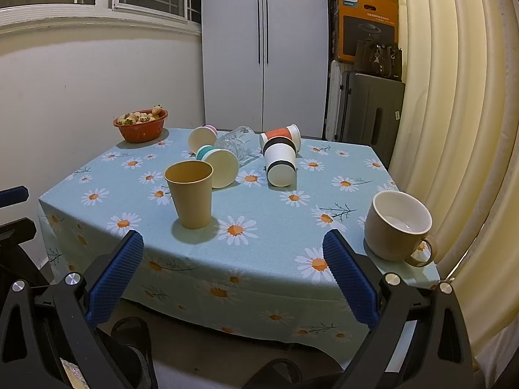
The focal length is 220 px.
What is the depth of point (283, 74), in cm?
158.3
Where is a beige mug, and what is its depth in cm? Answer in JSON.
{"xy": [396, 239], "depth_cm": 21.2}
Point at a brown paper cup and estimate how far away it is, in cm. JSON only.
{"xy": [186, 194], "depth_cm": 29.4}
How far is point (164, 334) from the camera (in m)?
0.510
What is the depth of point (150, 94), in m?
1.207
